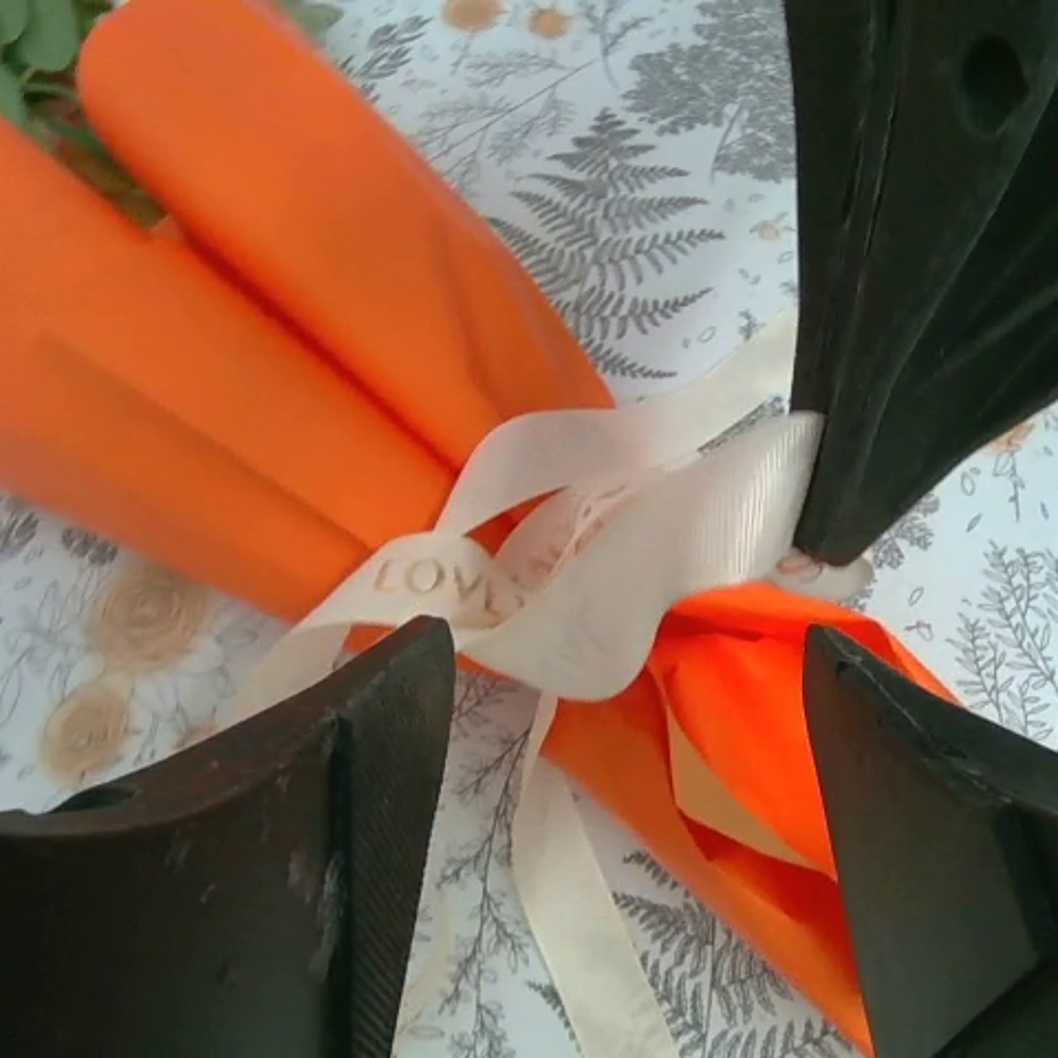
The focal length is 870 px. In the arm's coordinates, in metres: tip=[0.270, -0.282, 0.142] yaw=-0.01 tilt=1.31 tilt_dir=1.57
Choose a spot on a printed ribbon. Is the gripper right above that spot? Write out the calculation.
Printed ribbon: at (653, 519)
Going straight down, the gripper lands at: (625, 645)
Offset right in the image ≈ 0.005 m
Offset up in the image ≈ 0.014 m
Image right, in the arm's axes = (cos(yaw), sin(yaw)) = (cos(-0.01), sin(-0.01)) = (1.000, -0.010)
Image up, in the arm's axes = (-sin(yaw), cos(yaw)) = (0.010, 1.000)
Move = offset right × image right + offset up × image up = 0.005 × (1.000, -0.010) + 0.014 × (0.010, 1.000) = (0.005, 0.014) m
New position = tip + move = (0.270, -0.282) + (0.005, 0.014) = (0.275, -0.268) m
Distance to move = √(0.005² + 0.014²) = 0.015 m
Lined up (within 0.02 m)? 0.015 < 0.02, so yes
